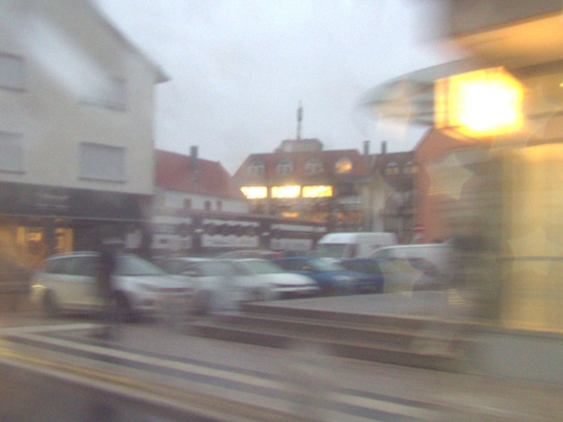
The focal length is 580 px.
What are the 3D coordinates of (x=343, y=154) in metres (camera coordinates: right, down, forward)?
(7.60, -6.97, 76.02)

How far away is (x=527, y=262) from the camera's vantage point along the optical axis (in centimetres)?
712

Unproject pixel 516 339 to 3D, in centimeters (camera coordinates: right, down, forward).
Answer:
(267, 145, 704)

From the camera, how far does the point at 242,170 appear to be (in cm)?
7971

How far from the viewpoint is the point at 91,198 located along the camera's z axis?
83.1ft

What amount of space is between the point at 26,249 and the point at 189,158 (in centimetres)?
3884

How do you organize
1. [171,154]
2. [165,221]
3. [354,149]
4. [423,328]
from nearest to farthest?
1. [423,328]
2. [165,221]
3. [171,154]
4. [354,149]

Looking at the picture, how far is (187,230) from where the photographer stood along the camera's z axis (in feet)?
119

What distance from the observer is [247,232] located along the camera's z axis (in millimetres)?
41451

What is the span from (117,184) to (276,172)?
5247 centimetres

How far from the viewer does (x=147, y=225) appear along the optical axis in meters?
27.5

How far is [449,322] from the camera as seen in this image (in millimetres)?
7492

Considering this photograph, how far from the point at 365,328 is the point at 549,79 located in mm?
3866

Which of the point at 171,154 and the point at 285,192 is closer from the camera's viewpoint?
the point at 171,154

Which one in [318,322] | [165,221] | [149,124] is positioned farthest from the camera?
[165,221]

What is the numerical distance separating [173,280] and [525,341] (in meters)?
7.26

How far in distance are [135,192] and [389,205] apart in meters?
54.4

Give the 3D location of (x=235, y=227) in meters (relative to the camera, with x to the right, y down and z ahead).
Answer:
(-3.21, 1.08, 40.12)

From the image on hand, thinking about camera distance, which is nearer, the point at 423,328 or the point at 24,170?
the point at 423,328

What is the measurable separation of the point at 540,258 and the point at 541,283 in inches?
10.9

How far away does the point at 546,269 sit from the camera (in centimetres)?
701

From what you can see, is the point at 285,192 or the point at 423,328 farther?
the point at 285,192

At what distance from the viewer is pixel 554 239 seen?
6.95m
